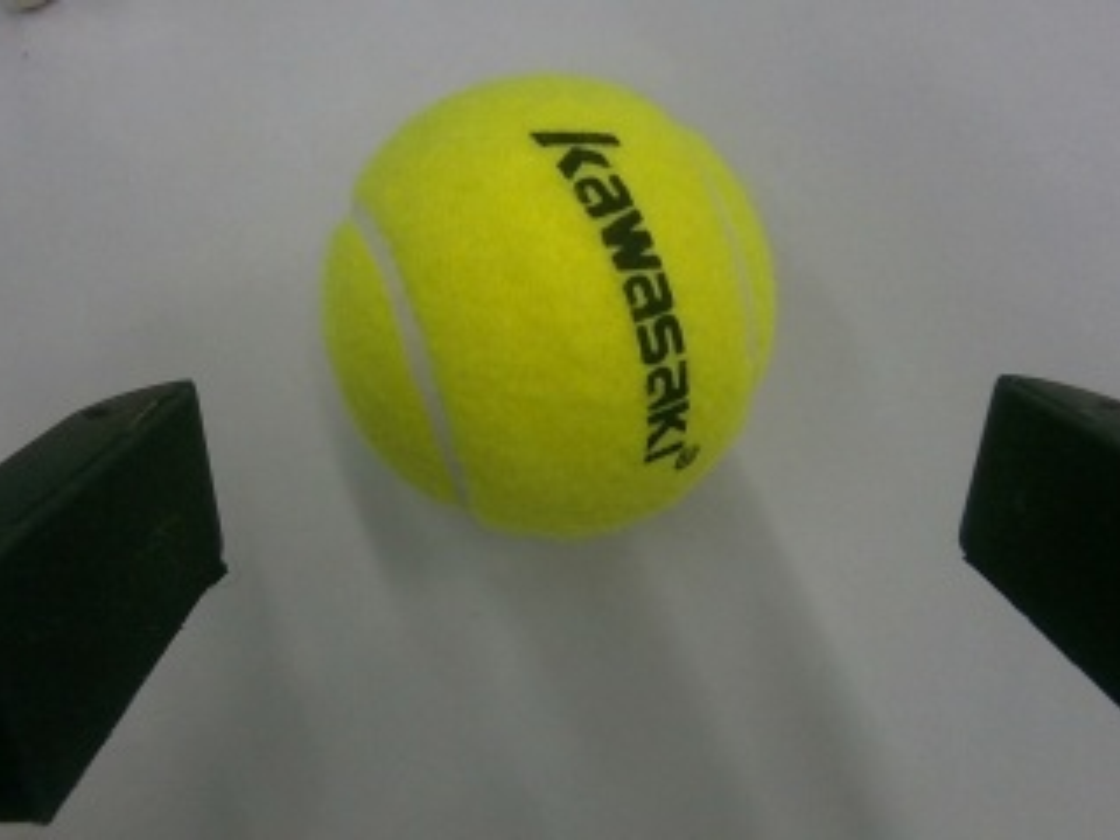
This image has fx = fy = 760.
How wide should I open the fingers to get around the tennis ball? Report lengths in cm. Best guess: 5.8 cm.
